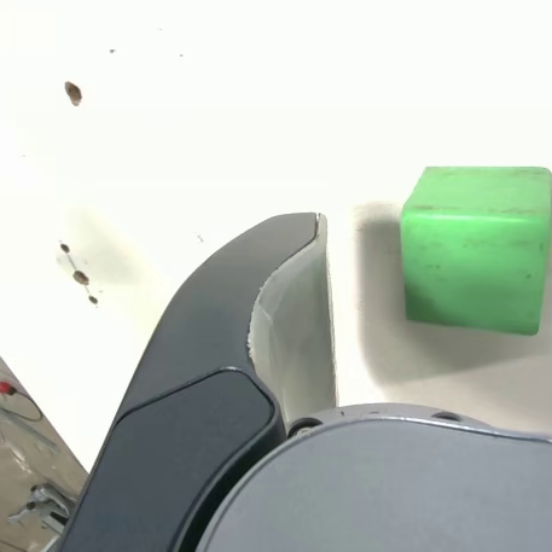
What would you say the width of the green cube near x=477, y=249 is? No need to be exact. Don't use digits.
Four centimetres

